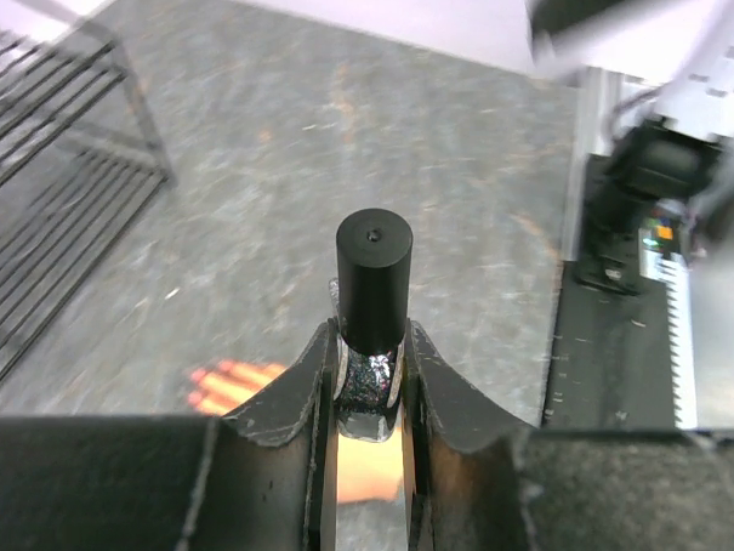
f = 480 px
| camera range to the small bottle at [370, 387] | 0.111 m |
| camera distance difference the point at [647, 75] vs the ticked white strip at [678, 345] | 0.240 m |
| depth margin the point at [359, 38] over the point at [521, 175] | 0.138 m |
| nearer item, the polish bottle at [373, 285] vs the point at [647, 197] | the polish bottle at [373, 285] |
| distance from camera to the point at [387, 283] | 0.091 m |
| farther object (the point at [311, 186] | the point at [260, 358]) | the point at [311, 186] |
